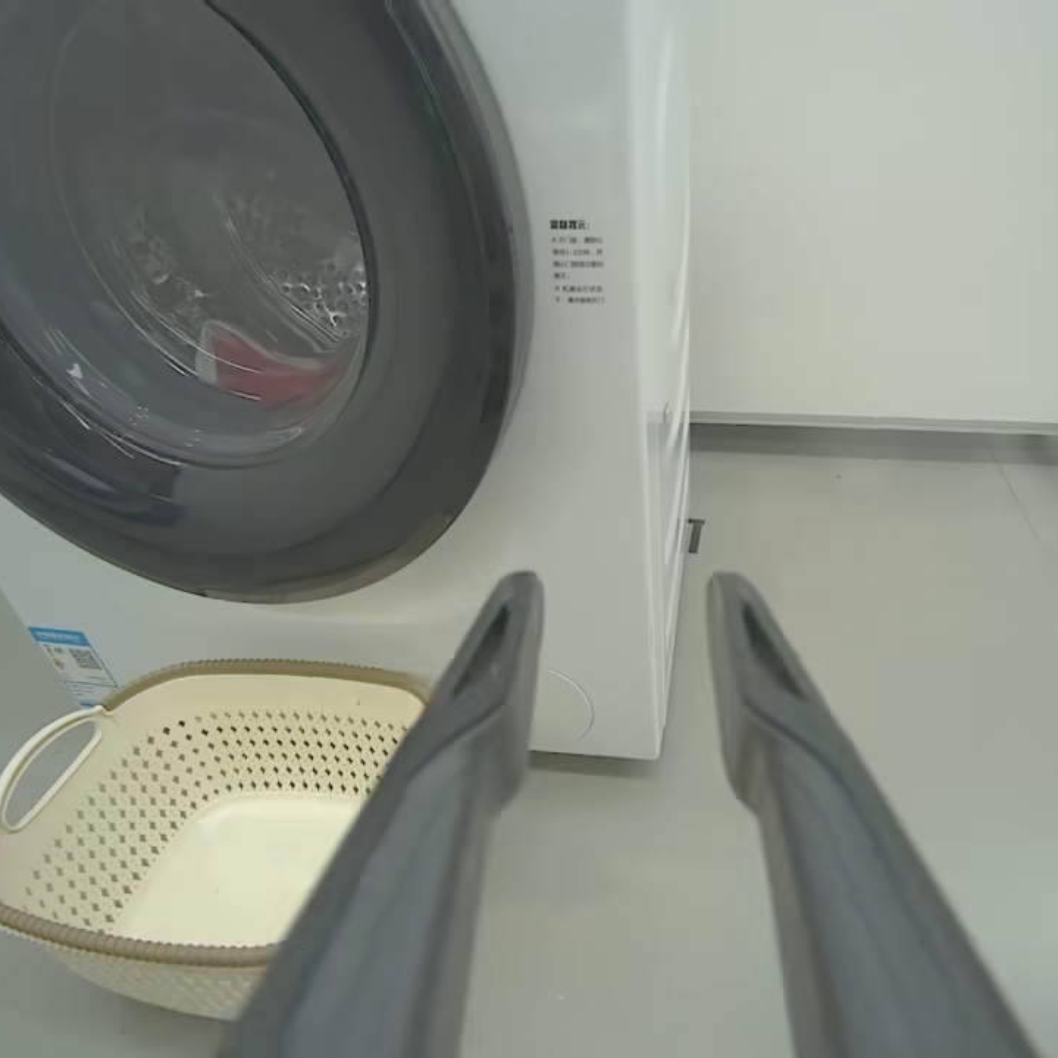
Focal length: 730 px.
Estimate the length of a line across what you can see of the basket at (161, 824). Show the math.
Actual span ≈ 22.0 cm
Endpoints: (74, 970), (260, 661)
Span in pixels = √((260 − 74)² + (970 − 661)²) = 361 px
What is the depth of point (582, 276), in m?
0.374
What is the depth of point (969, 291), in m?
0.883
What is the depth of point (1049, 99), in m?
0.756
